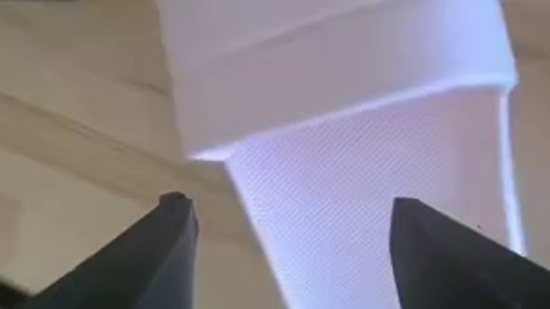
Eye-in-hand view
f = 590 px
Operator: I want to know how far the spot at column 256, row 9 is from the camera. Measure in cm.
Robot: Its depth is about 15.4 cm.
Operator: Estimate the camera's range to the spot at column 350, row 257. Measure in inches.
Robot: It's 8.9 in away.
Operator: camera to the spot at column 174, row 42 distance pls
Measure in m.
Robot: Its depth is about 0.167 m.
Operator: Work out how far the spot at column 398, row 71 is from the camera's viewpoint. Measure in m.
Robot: Roughly 0.144 m from the viewpoint.
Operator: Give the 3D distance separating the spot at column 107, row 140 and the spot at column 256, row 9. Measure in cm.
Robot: Around 11.7 cm.
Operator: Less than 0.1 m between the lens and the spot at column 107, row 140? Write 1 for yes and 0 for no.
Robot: 0
